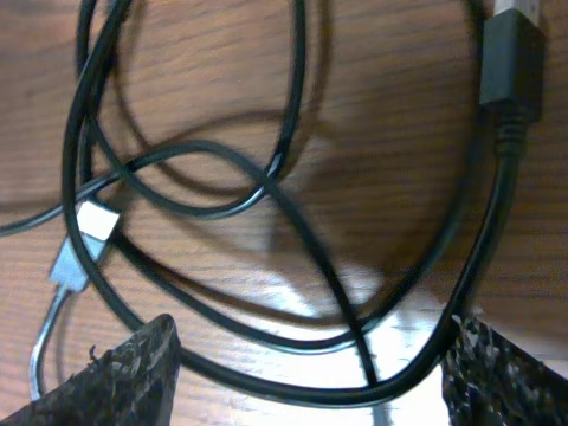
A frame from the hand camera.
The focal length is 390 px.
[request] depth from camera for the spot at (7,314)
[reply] 187 mm
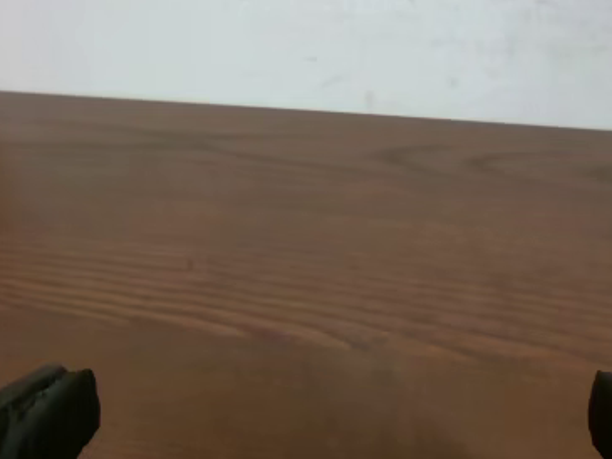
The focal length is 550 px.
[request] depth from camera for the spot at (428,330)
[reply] 336 mm
